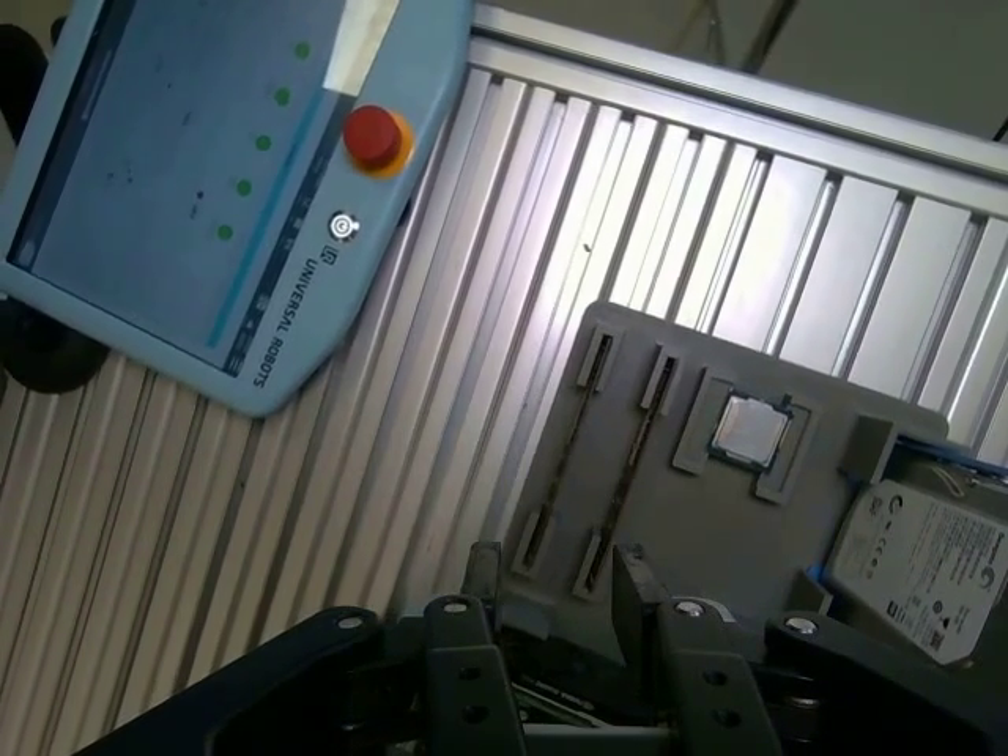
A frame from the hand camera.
Is the breadth of the small square silver chip smaller than 2 centimetres? Yes or no?

no

Based on this photo, what's the distance between the grey plastic holder tray seen at (742, 534) and the small square silver chip seen at (748, 430) (cm)?

Looks like 6.1 centimetres.

Depth to the small square silver chip, please. Answer in cm.

Looks like 33.3 centimetres.

From the camera, how far is the grey plastic holder tray (cm)?

34.6 centimetres or so.

